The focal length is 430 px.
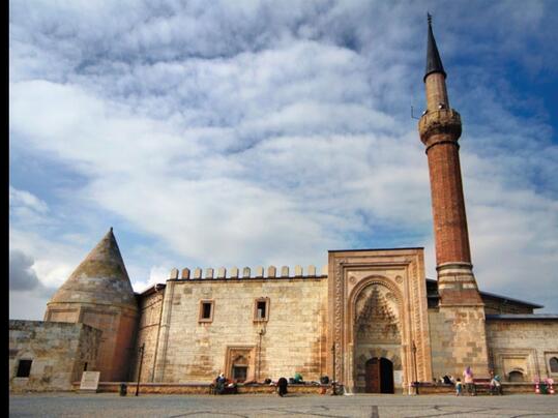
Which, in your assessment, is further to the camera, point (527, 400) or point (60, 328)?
point (60, 328)

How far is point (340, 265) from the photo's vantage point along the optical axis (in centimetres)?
1850

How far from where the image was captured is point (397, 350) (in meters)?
17.3

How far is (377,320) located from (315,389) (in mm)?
5120

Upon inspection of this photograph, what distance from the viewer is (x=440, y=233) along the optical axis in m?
18.2

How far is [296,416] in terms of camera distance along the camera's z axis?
259 inches

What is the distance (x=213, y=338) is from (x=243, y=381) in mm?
2260

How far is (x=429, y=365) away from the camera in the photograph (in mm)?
15886

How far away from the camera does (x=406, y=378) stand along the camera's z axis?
53.7 ft

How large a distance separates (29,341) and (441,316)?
15664 mm

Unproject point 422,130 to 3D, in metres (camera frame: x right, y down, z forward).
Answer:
(6.77, -3.67, 20.13)

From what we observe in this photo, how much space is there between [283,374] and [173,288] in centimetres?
642

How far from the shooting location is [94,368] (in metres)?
18.4

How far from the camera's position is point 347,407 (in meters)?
8.63

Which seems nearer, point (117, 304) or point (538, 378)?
point (538, 378)

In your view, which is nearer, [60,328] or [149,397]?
[149,397]

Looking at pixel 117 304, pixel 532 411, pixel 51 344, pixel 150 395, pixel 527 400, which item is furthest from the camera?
pixel 117 304

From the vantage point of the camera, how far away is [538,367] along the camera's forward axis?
51.3 feet

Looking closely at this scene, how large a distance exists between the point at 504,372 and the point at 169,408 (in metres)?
13.1

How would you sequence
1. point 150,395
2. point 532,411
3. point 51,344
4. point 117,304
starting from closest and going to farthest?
point 532,411 < point 150,395 < point 51,344 < point 117,304

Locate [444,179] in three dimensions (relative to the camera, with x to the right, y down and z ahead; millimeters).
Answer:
(7273, -1290, 18760)

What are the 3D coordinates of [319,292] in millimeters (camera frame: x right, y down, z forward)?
(1766, 3637, 18748)

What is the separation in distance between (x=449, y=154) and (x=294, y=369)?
453 inches
